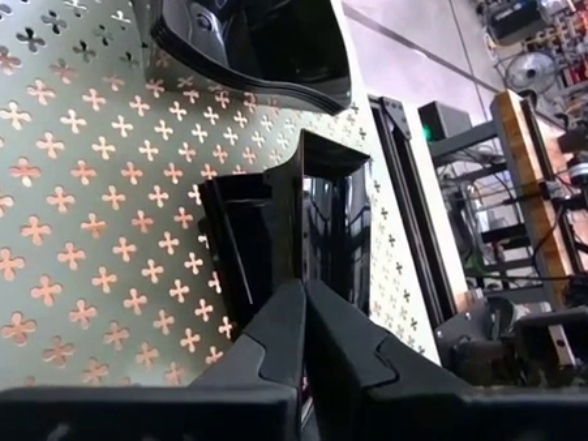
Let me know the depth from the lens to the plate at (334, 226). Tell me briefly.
I'd estimate 13.8 cm.
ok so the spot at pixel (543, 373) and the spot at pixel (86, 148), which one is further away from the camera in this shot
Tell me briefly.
That's the spot at pixel (543, 373).
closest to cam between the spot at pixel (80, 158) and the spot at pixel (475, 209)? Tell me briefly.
The spot at pixel (80, 158) is in front.
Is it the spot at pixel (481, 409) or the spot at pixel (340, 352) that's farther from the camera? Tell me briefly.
The spot at pixel (340, 352) sits farther back.
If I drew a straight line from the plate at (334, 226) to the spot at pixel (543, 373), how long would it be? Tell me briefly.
Estimated: 32.8 cm.
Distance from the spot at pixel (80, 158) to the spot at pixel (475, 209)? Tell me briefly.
297.6 cm
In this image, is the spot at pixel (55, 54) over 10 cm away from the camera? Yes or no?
yes
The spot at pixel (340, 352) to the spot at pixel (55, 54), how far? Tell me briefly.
I get 12.9 cm.
